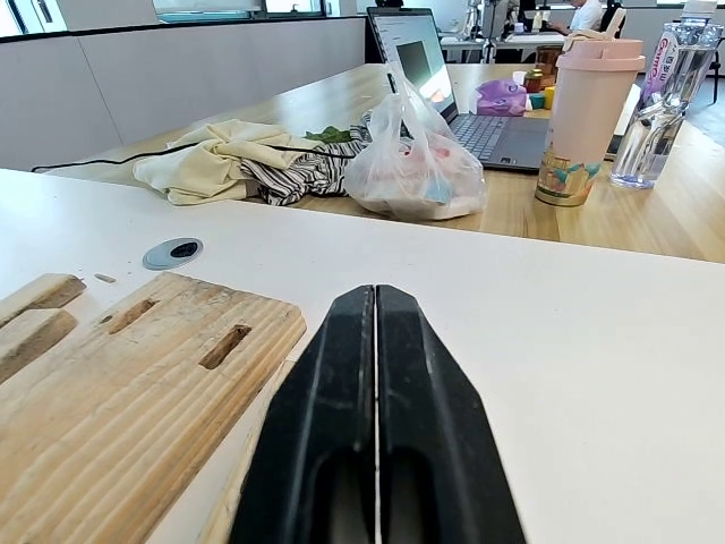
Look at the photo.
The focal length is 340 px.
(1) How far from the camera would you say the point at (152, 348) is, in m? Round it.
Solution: Approximately 0.23 meters.
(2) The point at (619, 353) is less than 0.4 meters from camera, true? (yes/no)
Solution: Yes.
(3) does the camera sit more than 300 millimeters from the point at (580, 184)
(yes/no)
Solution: Yes.
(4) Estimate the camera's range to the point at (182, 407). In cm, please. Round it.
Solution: It's about 19 centimeters away.
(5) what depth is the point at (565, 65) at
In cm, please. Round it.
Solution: Maybe 38 centimeters.
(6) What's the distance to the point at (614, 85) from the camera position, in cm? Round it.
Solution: Roughly 36 centimeters from the viewpoint.
